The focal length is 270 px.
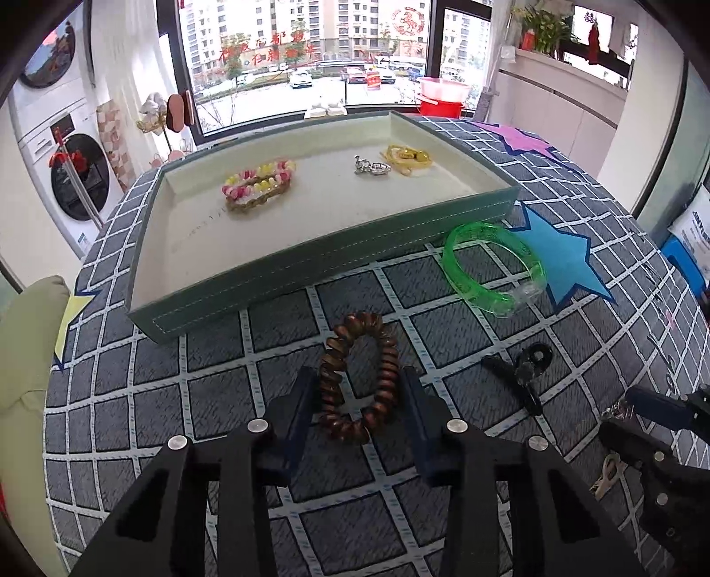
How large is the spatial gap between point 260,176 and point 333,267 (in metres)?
0.14

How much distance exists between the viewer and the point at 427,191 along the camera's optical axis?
0.23m

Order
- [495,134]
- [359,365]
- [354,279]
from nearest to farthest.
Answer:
[359,365], [354,279], [495,134]

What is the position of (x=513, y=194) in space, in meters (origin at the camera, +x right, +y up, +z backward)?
(0.126, 0.089, -0.184)

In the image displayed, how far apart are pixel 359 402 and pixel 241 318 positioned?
0.08m

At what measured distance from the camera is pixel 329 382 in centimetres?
11.5

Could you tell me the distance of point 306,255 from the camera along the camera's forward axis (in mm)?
143

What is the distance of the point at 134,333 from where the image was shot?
5.62 inches

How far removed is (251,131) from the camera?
5.077ft

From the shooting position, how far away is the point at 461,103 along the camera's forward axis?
141.4 centimetres

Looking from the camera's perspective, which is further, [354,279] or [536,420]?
[354,279]

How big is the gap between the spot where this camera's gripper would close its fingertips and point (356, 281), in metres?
0.06

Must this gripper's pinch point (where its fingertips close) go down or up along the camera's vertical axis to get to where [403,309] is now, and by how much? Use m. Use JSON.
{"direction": "up", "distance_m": 0.032}

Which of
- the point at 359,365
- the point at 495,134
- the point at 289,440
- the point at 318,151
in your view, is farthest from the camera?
the point at 495,134

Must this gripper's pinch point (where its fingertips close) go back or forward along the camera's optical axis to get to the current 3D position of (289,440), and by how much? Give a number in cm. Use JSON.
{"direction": "back", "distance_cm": 5.7}

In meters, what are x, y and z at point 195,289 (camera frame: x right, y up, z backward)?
(-0.083, 0.007, -0.122)

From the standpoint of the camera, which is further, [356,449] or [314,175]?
[314,175]

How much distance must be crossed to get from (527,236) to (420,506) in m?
0.21

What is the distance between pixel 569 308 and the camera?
15.4 cm

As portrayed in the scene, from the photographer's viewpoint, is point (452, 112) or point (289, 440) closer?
point (289, 440)

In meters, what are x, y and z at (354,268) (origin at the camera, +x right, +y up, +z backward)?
(-0.002, 0.022, -0.172)

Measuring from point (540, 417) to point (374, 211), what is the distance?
0.594 feet

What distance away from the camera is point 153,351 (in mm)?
136

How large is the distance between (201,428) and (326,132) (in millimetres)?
312

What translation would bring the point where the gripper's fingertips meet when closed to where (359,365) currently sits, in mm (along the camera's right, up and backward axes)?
(1, 4, -4)

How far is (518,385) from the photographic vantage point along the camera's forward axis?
11.6 cm

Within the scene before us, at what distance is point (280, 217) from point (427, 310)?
0.429 ft
